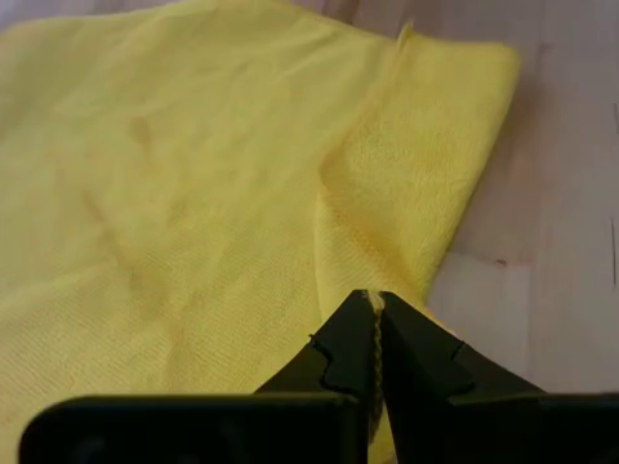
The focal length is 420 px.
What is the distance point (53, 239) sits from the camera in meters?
0.219

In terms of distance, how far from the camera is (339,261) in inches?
6.81

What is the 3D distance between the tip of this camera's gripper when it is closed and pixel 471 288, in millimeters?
84

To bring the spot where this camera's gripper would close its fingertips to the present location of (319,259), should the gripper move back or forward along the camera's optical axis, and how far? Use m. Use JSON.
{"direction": "forward", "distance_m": 0.069}

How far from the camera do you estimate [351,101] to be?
24.2cm

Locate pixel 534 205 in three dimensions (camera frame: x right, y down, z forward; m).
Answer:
(0.106, -0.012, 0.190)

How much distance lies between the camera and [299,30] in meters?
0.282

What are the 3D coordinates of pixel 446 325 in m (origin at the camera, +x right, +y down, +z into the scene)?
(0.057, 0.038, 0.168)

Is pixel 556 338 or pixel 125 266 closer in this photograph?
pixel 556 338

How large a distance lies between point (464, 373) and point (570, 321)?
129 mm

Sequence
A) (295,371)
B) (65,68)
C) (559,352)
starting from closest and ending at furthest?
1. (295,371)
2. (559,352)
3. (65,68)

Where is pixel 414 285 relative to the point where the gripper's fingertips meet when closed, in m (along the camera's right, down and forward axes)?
(0.027, 0.002, 0.062)

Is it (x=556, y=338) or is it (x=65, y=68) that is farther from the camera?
(x=65, y=68)

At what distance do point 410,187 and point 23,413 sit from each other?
0.191m

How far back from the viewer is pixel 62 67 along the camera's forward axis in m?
0.296

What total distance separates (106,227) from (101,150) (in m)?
0.057

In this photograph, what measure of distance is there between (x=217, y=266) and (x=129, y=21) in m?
0.226

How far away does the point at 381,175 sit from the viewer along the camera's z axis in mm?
204

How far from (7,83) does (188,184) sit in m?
0.175

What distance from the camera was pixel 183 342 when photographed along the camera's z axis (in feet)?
0.592

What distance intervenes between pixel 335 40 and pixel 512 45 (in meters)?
0.110

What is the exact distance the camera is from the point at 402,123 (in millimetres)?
218

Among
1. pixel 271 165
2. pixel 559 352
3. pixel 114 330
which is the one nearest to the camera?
pixel 559 352

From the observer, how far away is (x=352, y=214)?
0.623ft

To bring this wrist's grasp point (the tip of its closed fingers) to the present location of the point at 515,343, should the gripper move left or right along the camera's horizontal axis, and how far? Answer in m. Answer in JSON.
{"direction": "right", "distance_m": 0.065}

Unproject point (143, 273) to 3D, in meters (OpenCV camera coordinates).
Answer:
(-0.078, 0.020, 0.201)

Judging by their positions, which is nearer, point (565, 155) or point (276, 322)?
point (276, 322)
